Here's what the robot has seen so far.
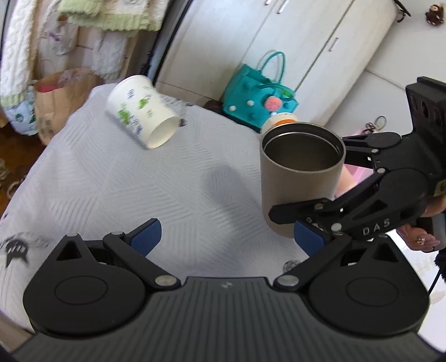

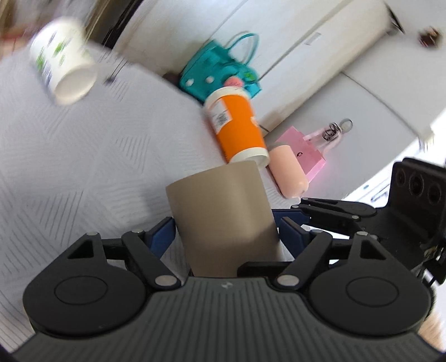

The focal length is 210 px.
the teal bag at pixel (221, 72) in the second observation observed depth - 28.8 inches
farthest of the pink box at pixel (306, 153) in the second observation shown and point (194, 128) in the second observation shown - the pink box at pixel (306, 153) in the second observation shown
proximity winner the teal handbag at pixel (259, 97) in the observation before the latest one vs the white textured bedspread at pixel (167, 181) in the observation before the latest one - the white textured bedspread
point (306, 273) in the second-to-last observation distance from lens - 2.5 inches
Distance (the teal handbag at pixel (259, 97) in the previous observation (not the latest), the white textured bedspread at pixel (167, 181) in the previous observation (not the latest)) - 27.7 inches
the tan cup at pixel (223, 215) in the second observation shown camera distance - 4.7 inches
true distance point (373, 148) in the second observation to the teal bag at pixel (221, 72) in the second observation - 29.2 inches
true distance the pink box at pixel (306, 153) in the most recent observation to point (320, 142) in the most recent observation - 3.7 inches
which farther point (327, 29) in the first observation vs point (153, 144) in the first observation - point (327, 29) in the first observation
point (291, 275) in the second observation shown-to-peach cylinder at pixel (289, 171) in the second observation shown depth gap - 13.1 inches
